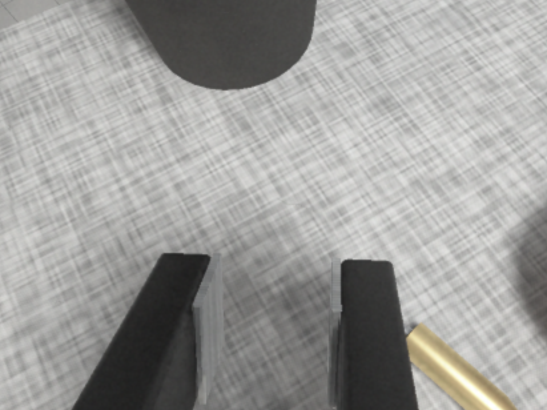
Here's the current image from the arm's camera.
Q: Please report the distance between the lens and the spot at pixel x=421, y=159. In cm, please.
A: 19.1 cm.
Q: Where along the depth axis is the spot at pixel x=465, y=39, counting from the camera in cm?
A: About 21.1 cm from the camera.
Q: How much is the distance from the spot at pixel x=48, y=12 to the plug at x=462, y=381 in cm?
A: Close to 19.4 cm.
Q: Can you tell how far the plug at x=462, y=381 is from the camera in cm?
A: I'd estimate 15.1 cm.
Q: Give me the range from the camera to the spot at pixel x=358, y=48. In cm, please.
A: Around 21.3 cm.
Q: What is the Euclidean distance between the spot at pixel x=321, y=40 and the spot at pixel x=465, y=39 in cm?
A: That's roughly 5.2 cm.
